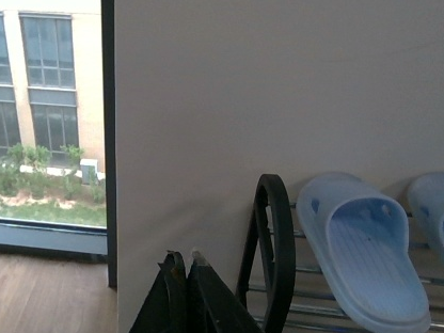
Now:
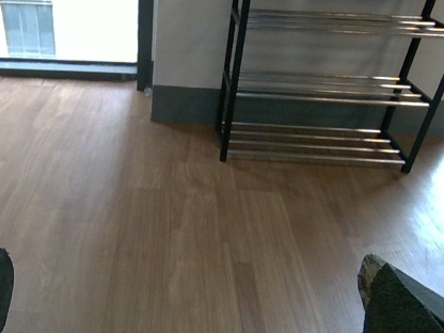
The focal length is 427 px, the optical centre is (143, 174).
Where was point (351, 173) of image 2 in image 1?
hidden
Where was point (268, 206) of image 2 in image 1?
hidden
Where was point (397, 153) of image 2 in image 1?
hidden
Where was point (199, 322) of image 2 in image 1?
out of view
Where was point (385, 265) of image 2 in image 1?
on the gripper
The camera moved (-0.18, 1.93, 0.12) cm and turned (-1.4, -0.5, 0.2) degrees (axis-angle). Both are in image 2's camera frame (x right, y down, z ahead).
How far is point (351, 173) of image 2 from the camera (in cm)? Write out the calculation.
Match in image 1: hidden, so can't triangulate
Estimated depth ≈ 106.7 cm
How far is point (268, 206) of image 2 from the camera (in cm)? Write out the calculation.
Match in image 1: hidden, so can't triangulate
Estimated depth ≈ 94.5 cm
